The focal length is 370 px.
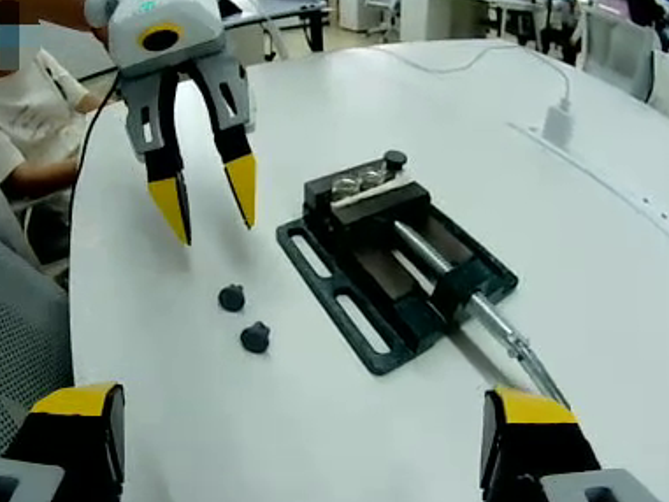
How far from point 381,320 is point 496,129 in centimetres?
37.2

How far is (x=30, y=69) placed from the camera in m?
0.653

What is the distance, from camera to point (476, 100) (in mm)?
545

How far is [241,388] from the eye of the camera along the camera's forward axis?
8.34 inches

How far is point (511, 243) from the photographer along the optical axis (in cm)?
30.7

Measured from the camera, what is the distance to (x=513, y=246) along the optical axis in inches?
11.99

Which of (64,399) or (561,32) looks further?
(561,32)

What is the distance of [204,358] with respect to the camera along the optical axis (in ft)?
0.739

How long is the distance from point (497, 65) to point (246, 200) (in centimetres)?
75.0

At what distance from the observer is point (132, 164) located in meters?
0.403

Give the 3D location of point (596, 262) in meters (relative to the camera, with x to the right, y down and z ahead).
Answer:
(0.246, 0.017, 0.288)

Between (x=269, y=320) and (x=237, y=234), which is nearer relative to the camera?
(x=269, y=320)

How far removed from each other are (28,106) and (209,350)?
0.893m

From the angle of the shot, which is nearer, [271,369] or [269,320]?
[271,369]

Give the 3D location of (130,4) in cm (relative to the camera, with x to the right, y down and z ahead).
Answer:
(-11.5, -14.2, 15.7)

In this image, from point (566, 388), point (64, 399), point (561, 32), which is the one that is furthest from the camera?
point (561, 32)

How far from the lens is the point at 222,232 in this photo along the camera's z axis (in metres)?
0.314

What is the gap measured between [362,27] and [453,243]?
4.350 meters

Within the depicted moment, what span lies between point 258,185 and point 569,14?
4056 mm

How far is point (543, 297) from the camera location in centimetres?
26.3

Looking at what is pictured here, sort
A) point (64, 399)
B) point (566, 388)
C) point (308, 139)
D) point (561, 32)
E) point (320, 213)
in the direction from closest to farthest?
point (64, 399) → point (566, 388) → point (320, 213) → point (308, 139) → point (561, 32)

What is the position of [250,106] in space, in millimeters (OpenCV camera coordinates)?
(-57, -100, 239)

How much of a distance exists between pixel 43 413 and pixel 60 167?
81.8 cm
